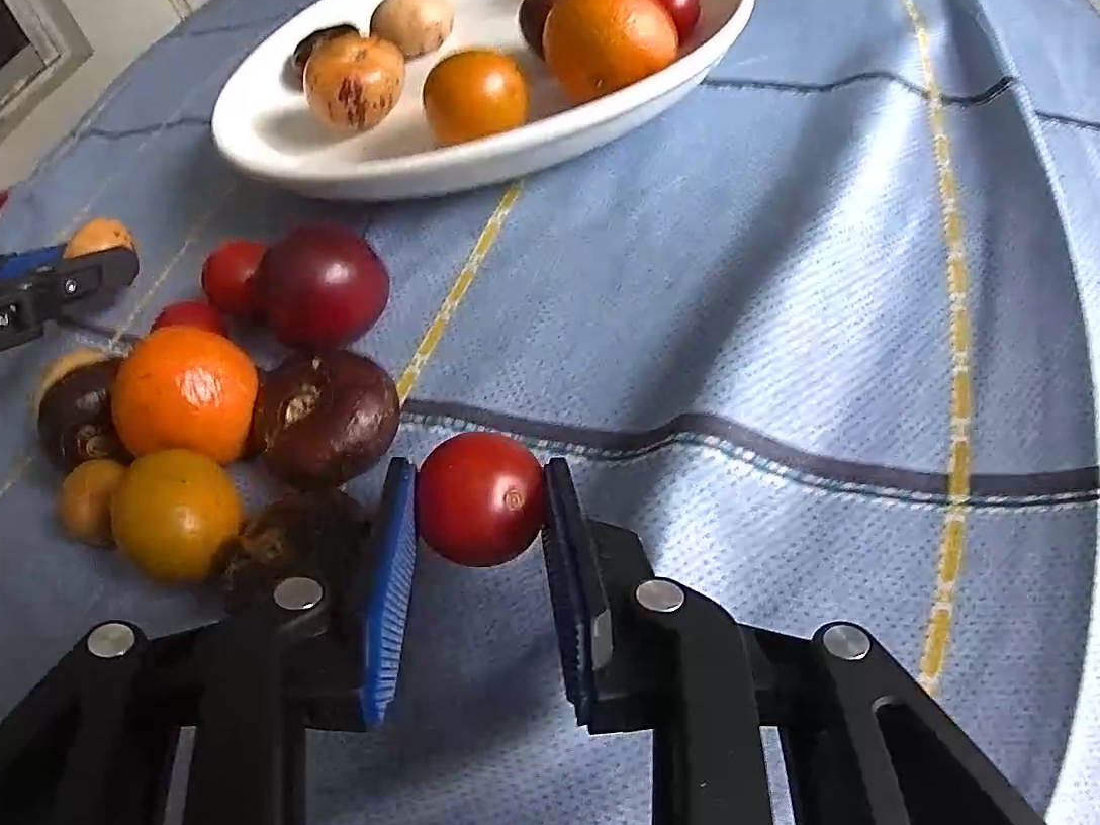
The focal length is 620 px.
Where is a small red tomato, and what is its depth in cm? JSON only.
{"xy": [480, 514], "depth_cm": 11.1}
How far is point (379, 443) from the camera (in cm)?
15.5
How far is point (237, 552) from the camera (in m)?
0.128
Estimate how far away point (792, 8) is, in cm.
25.1
